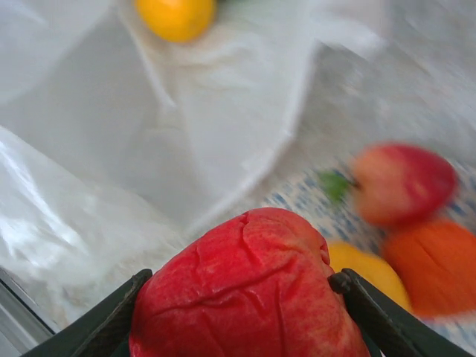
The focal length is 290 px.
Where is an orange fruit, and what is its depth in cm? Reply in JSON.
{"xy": [439, 264], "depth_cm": 16.1}
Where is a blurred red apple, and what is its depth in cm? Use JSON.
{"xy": [405, 183], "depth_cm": 18.3}
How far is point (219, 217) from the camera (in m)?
0.264
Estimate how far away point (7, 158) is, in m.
0.349
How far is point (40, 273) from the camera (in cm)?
29.8
